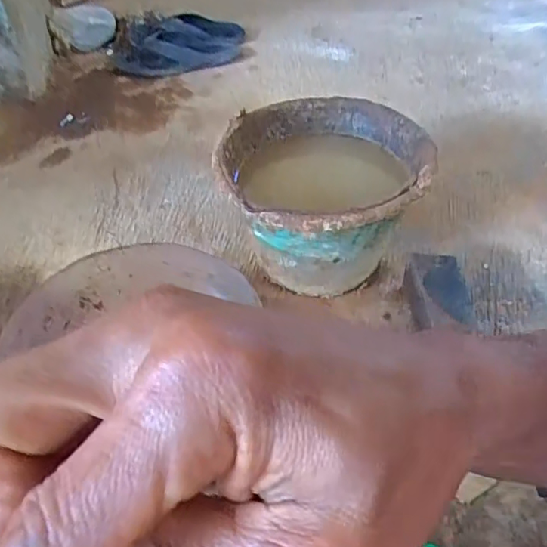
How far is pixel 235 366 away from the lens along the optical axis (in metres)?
0.112

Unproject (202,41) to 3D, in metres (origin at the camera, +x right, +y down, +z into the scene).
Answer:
(-0.159, -0.524, 1.242)

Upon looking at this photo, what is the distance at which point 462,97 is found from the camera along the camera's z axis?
1.069 m

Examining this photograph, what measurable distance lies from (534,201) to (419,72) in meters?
0.487

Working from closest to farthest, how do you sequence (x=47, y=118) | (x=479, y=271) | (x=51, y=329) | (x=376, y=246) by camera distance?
(x=51, y=329) < (x=376, y=246) < (x=479, y=271) < (x=47, y=118)

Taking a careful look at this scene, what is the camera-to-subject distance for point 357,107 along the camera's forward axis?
28.18 inches

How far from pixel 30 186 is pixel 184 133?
281mm

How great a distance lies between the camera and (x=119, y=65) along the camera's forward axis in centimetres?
123.3

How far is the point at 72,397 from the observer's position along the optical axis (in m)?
0.127

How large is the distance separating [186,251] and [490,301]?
0.371 meters

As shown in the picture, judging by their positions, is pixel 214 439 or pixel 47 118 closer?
pixel 214 439

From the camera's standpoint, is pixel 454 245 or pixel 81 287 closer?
pixel 81 287

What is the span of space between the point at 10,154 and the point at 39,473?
102.5 cm

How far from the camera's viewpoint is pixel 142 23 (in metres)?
1.289

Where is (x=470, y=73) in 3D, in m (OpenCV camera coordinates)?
(0.399, -0.405, 1.116)

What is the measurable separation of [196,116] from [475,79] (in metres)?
0.556

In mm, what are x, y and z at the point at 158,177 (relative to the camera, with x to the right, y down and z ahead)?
(-189, -156, 901)

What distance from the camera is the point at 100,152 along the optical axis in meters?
0.966

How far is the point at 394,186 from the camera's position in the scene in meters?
0.784

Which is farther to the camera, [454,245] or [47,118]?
[47,118]

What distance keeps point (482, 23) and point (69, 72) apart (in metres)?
1.019

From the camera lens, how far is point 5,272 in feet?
2.446

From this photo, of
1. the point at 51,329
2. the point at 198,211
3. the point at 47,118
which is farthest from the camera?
the point at 47,118
